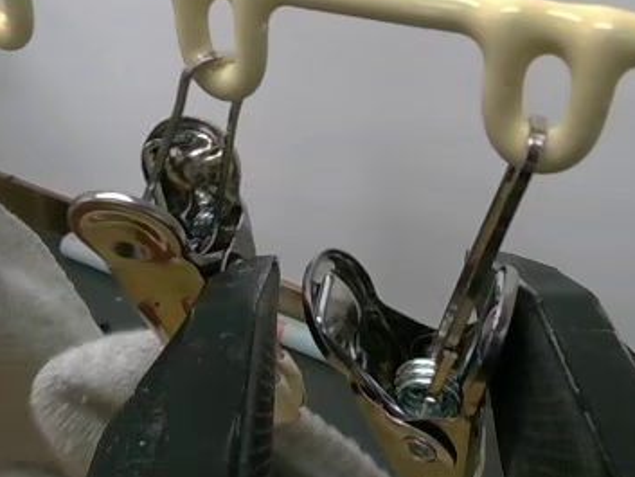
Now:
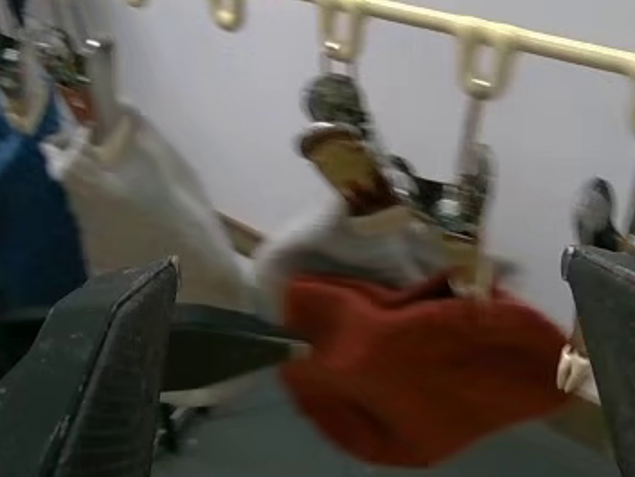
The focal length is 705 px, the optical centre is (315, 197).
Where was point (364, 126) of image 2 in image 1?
moved
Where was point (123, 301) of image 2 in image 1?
on the gripper
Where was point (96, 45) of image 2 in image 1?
moved
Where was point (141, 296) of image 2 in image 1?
on the gripper
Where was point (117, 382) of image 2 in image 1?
on the gripper
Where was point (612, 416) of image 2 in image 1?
on the gripper
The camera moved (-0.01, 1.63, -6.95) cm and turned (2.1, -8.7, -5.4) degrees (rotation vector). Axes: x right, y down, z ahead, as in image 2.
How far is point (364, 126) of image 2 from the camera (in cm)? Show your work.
Match in image 1: it moved, so can't triangulate
Estimated depth ≈ 21.6 cm
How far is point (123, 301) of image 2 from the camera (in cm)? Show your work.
Match in image 1: it moves with the camera, so can't triangulate
Estimated depth ≈ 8.4 cm
